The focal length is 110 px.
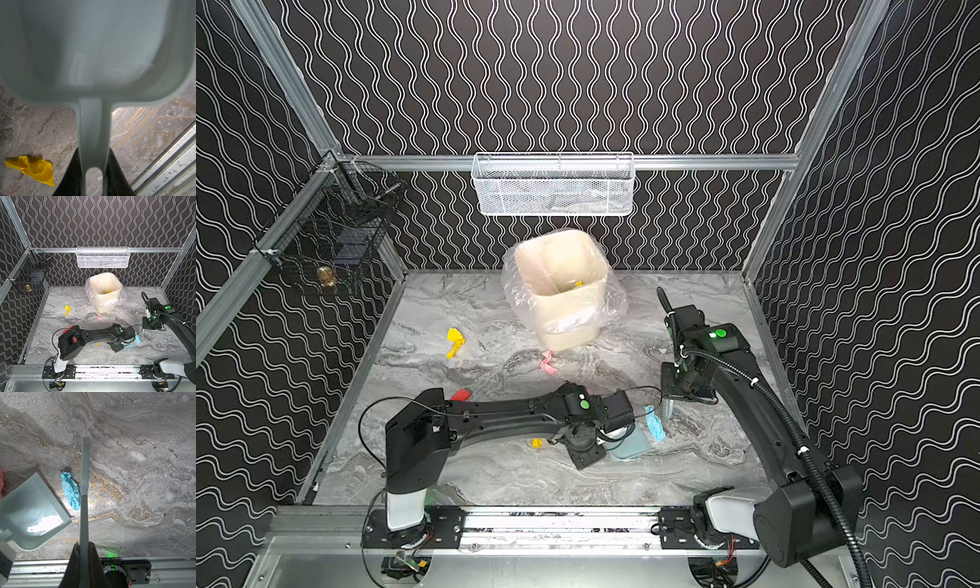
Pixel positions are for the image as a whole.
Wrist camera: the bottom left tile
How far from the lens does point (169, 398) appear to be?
0.683 ft

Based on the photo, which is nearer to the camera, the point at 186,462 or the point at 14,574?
the point at 186,462

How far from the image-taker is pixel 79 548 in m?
0.08

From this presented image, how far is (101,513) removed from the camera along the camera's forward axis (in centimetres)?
26.3

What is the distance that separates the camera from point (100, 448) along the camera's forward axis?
22.0 cm

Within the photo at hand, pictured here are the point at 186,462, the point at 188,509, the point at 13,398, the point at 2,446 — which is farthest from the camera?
the point at 188,509

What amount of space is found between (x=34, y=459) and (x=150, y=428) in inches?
9.24

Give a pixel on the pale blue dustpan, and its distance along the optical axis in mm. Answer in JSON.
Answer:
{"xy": [31, 511], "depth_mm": 235}

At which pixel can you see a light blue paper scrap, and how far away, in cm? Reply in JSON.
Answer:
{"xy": [70, 490], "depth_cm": 23.2}

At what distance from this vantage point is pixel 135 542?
0.30 meters

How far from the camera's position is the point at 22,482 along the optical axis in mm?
223

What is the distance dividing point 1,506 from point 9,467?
79mm

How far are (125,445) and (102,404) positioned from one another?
0.267ft

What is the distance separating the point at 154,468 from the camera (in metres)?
0.24

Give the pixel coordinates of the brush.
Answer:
(84, 493)

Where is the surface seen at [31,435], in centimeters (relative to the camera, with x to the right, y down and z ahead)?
(-13.2, -10.1, 19.9)

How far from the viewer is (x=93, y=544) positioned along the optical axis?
9.0cm

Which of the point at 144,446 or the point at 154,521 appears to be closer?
the point at 144,446

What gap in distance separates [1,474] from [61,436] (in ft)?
0.50

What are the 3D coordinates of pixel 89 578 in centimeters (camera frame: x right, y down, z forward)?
(-0.5, 4.9, 6.6)
